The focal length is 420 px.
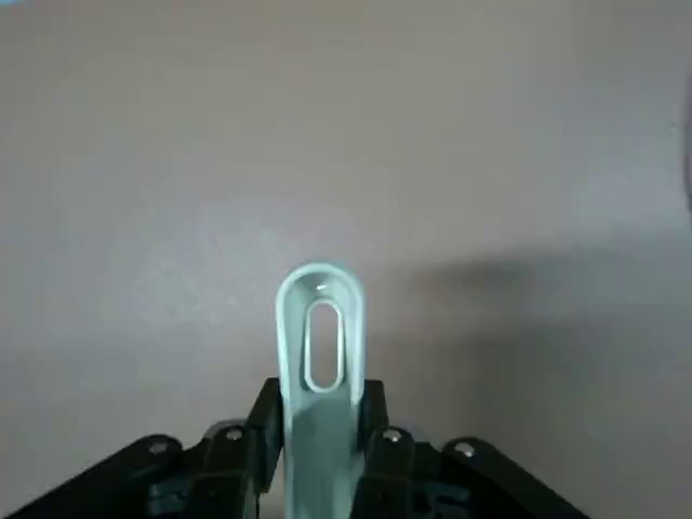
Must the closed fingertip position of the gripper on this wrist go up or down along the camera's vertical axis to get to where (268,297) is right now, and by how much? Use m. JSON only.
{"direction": "up", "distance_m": 0.026}

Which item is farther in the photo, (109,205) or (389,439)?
(109,205)

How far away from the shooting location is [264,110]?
33.3 centimetres

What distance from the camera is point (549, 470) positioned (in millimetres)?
309

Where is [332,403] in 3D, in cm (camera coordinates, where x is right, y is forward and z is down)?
(-0.6, 15.2, 5.0)

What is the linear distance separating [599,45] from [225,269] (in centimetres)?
33.7

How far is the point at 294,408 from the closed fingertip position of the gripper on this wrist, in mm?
16

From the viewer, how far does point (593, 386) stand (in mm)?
309

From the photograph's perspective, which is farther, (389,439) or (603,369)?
(603,369)

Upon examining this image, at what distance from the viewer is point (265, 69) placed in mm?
334

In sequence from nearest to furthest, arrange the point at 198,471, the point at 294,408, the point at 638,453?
1. the point at 198,471
2. the point at 294,408
3. the point at 638,453

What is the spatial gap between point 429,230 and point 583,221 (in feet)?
0.379

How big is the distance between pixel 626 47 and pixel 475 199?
0.164m

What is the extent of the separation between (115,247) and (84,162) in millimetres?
75

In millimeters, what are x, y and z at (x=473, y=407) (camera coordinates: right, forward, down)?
(94, 314, 106)

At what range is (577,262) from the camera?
31.4 centimetres

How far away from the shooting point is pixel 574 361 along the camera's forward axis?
12.24 inches

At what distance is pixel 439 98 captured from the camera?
32.5 centimetres

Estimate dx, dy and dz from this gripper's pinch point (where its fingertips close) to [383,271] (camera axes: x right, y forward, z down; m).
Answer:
(0.035, 0.166, -0.046)

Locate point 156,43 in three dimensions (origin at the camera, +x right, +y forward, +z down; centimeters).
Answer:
(-15.7, 34.0, -18.2)

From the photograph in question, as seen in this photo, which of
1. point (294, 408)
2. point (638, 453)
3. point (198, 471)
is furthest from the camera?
point (638, 453)

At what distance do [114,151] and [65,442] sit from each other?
0.236 metres

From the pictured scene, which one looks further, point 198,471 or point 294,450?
point 294,450

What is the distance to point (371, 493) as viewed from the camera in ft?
0.260

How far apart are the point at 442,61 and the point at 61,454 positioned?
0.433 meters

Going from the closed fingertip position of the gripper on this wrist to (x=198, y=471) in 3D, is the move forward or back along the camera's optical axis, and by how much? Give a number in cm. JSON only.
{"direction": "back", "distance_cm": 6.2}

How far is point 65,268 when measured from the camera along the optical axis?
0.336 metres
